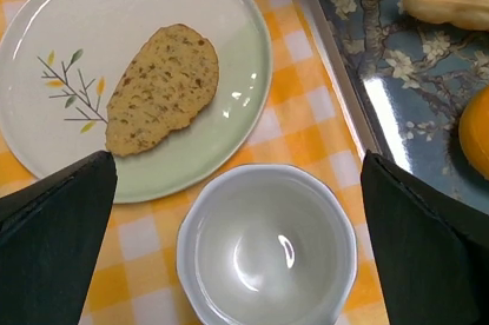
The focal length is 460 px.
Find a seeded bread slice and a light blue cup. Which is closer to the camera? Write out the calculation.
Seeded bread slice: at (163, 90), depth ≈ 32.0 cm
Light blue cup: at (266, 254), depth ≈ 25.2 cm
Comparison: 25.2 < 32.0
Answer: light blue cup
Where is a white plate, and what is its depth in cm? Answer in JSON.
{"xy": [58, 47], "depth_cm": 35.8}
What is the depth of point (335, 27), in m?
0.360
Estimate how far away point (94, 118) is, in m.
0.338
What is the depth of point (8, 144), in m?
0.328
